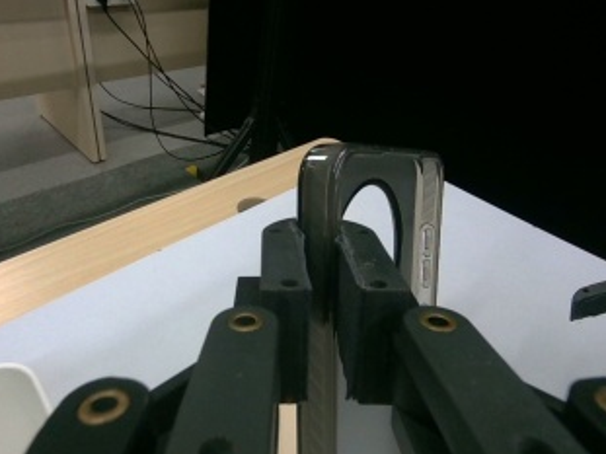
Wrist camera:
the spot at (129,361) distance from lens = 32 cm.
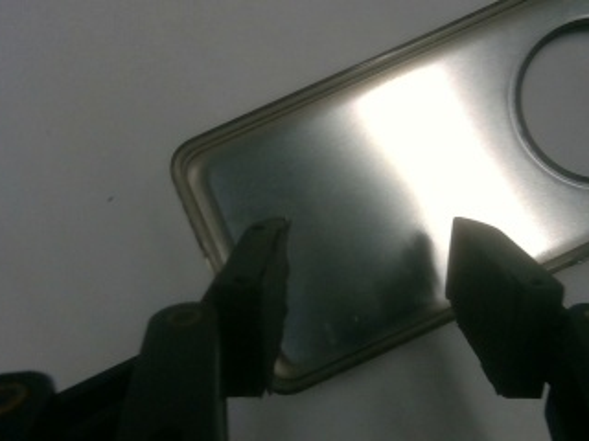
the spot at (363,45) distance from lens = 13 cm.
